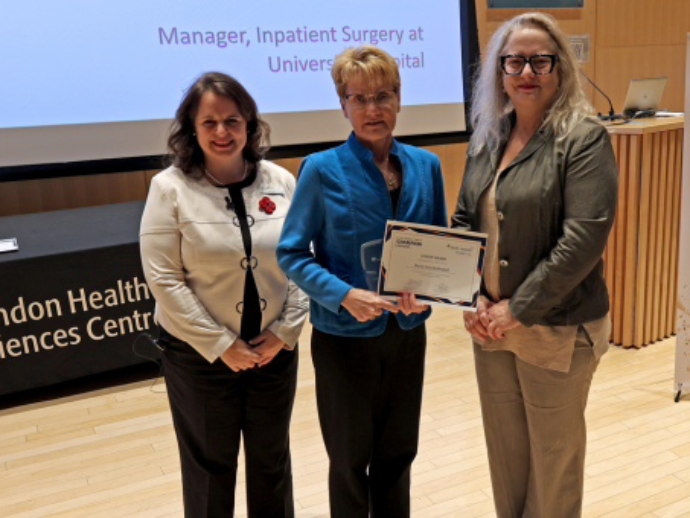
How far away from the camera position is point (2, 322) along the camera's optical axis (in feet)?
10.5

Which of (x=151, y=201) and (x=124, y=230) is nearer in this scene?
(x=151, y=201)

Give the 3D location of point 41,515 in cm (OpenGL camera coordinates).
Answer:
(-112, -95, -241)

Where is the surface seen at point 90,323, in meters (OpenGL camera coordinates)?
(-1.32, -0.34, -3.38)

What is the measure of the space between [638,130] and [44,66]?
10.6 feet

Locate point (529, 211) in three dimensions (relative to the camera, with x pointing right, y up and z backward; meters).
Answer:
(0.44, 0.12, -1.55)

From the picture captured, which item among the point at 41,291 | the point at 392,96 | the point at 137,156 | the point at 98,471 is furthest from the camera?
the point at 137,156

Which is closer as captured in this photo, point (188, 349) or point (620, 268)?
point (188, 349)

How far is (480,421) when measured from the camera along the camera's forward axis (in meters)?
2.98

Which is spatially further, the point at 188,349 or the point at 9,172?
the point at 9,172

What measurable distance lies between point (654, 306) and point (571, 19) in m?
3.42

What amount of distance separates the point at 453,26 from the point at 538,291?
12.5ft

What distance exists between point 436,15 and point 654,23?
308 cm

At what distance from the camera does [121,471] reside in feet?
8.88

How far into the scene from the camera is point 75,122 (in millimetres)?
3767

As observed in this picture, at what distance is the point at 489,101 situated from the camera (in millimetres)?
1674

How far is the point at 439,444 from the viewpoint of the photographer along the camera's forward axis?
280 centimetres

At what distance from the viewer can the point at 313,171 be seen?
5.17 feet

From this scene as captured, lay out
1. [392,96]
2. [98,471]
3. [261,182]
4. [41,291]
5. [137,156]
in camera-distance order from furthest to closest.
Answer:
[137,156], [41,291], [98,471], [261,182], [392,96]

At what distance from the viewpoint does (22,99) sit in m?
3.62

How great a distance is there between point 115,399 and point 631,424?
2525mm

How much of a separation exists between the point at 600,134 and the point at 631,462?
1.61 meters

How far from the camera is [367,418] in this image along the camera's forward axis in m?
1.69
